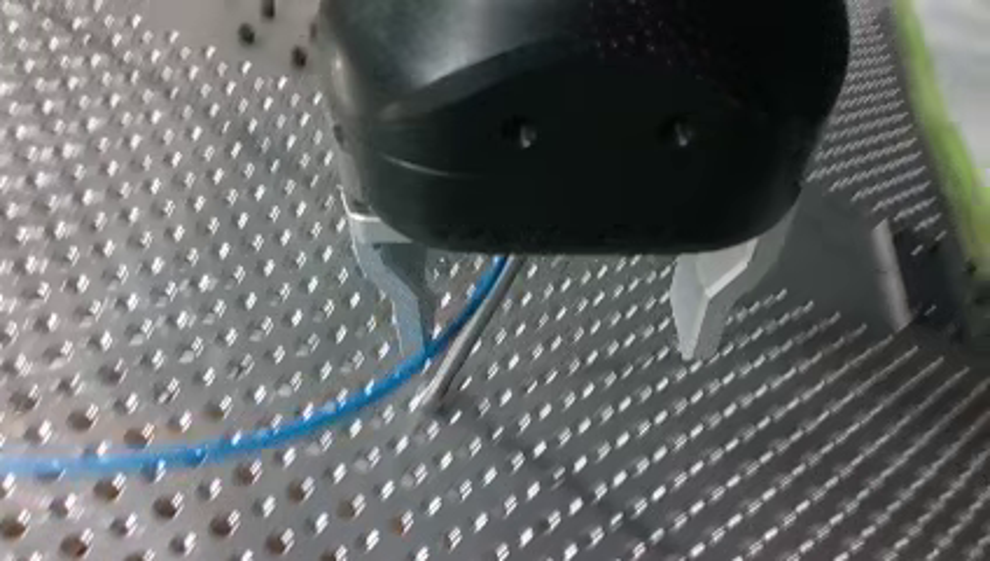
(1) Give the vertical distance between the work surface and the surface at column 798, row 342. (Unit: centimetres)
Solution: It's 0.0 centimeters up.
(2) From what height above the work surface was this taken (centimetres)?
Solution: The camera is at 26.8 centimeters.
